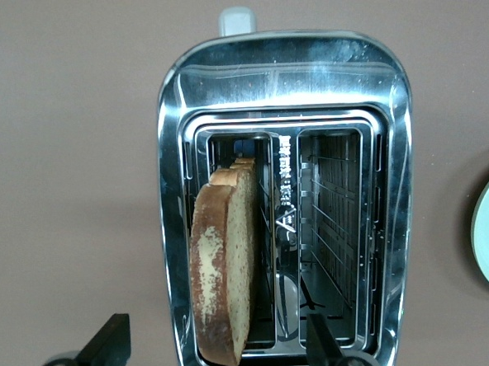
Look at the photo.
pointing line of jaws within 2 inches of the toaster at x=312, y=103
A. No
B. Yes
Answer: A.
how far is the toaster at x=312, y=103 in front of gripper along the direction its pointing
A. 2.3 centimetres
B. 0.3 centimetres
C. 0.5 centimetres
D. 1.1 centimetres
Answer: A.
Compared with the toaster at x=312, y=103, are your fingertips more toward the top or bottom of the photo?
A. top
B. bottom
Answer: B.
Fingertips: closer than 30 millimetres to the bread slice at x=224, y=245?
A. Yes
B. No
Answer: B.
